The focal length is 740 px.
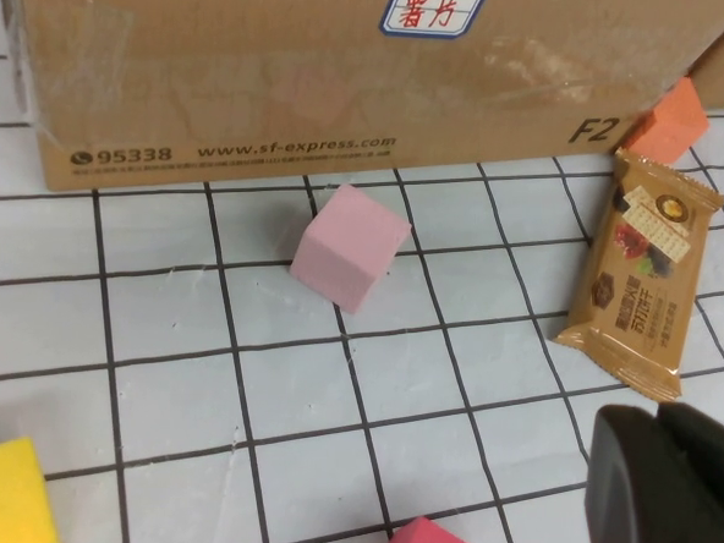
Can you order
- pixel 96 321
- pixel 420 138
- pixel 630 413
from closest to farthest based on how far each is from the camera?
pixel 630 413, pixel 96 321, pixel 420 138

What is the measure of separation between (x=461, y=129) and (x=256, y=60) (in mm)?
123

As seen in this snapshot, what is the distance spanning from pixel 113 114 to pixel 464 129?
0.166 meters

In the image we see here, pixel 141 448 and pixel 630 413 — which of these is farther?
pixel 141 448

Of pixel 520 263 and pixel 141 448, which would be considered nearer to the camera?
pixel 141 448

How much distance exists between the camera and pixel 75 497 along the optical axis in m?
0.267

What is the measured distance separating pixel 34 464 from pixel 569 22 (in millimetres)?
259

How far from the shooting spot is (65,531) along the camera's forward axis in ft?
0.856

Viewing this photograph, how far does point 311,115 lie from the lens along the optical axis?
1.043 ft

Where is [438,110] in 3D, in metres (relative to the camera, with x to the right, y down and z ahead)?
(0.035, -0.074, 0.340)

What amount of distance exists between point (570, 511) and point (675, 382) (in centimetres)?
8.5

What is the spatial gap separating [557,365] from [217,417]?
161 mm

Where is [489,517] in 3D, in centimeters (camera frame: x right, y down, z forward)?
(5.2, 10.1, 30.5)

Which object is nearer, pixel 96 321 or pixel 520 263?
pixel 96 321

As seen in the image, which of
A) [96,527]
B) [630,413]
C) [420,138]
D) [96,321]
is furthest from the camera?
[420,138]

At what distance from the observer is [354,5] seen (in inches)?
10.40

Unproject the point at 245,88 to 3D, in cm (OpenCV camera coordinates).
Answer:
(-4.6, -7.1, 28.9)

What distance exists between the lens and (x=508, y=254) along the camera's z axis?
377 millimetres

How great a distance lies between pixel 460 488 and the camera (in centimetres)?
30.7

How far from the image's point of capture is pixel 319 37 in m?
0.274

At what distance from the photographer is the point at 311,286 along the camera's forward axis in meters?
0.334

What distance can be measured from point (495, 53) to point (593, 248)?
0.404 feet

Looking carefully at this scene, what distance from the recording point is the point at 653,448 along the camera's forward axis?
95mm
